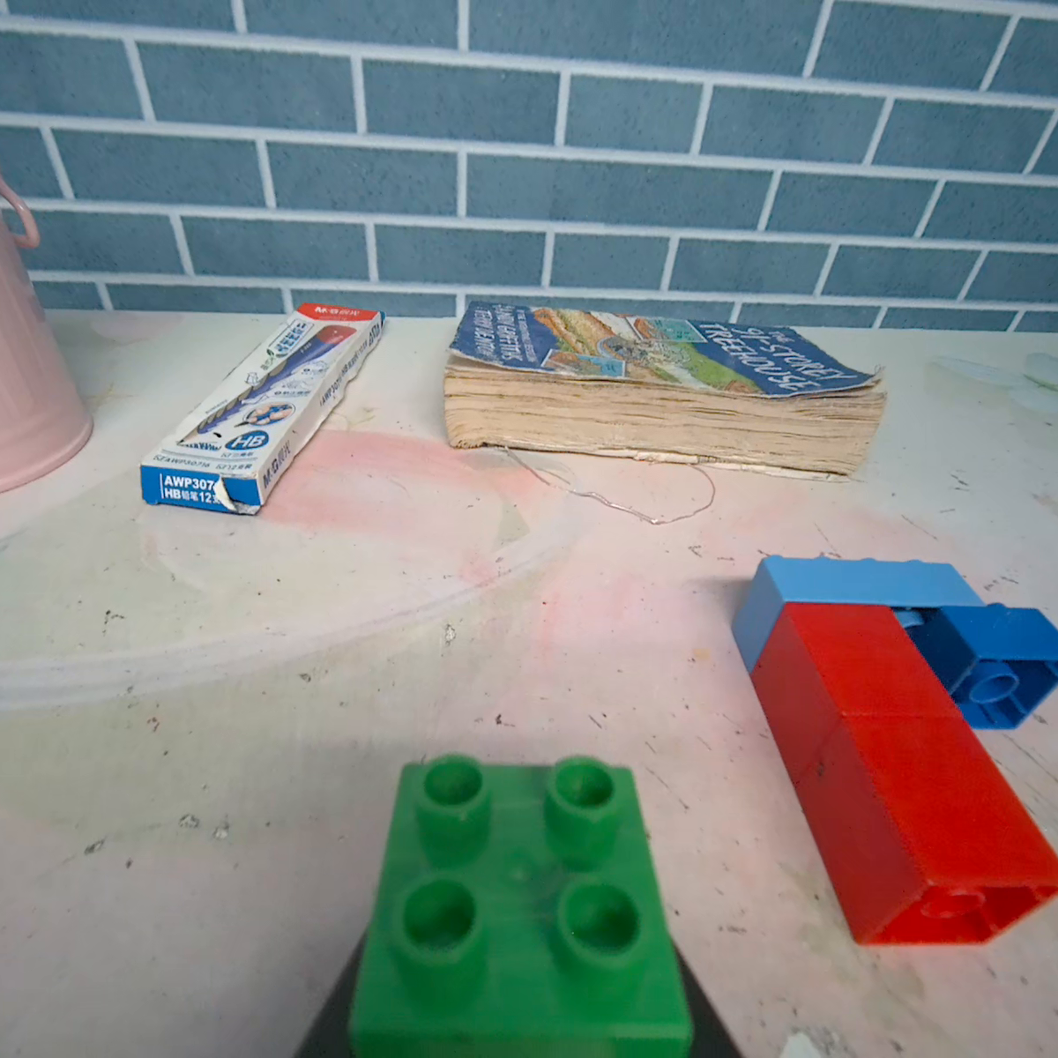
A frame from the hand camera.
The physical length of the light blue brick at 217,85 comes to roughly 5 inches.
